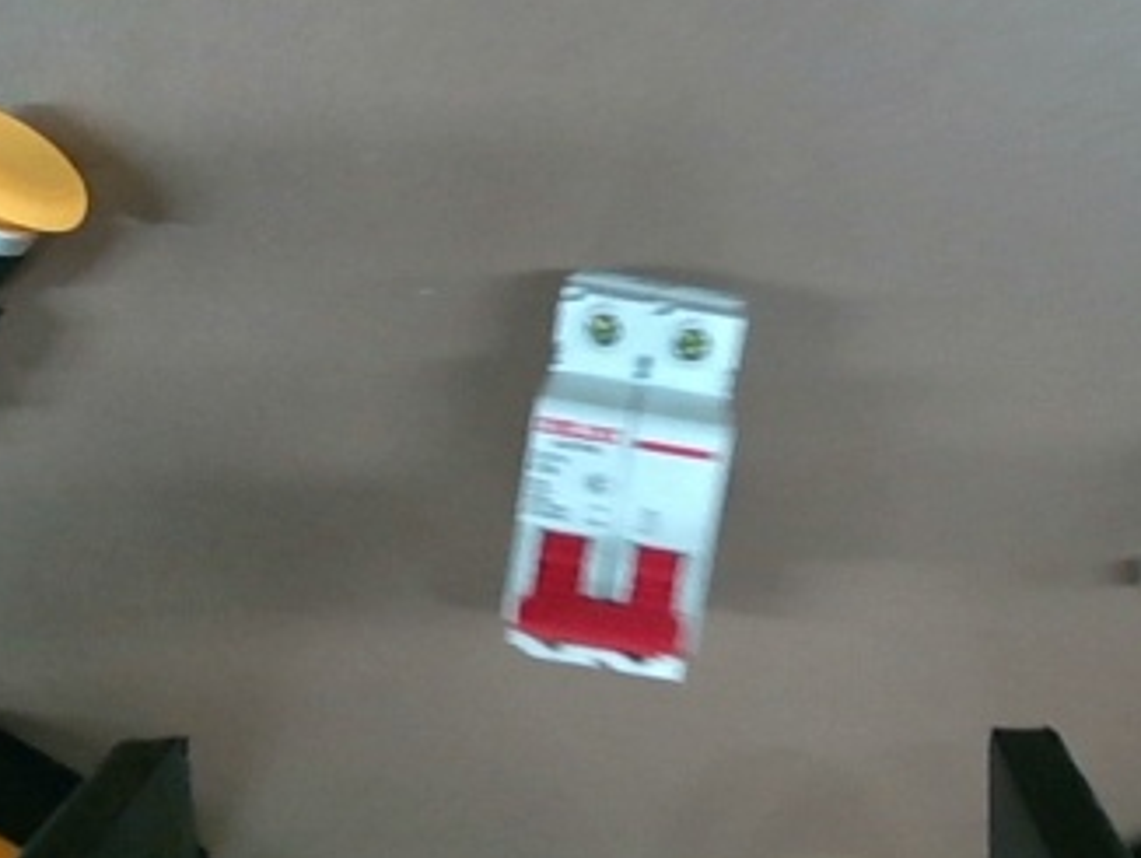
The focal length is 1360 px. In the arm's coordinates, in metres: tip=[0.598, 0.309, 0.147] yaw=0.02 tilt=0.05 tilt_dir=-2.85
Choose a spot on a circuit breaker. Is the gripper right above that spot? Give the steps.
Circuit breaker: at (631, 471)
Where the gripper would land: (639, 527)
Error right in the picture ~ -0.002 m
Error up in the picture ~ 0.010 m
Picture right, in the arm's axes = (cos(yaw), sin(yaw)) = (cos(0.02), sin(0.02)) = (1.000, 0.020)
Picture up, in the arm's axes = (-sin(yaw), cos(yaw)) = (-0.020, 1.000)
Move = error right * picture right + error up * picture up = -0.002 * (1.000, 0.020) + 0.010 * (-0.020, 1.000) = (-0.002, 0.010) m
Goal = tip + move = (0.598, 0.309) + (-0.002, 0.010) = (0.596, 0.319) m
Length of the move = sqrt((-0.002)**2 + 0.010**2) = 0.010 m
Lined up (within 0.02 m)? 0.010 < 0.02, so yes
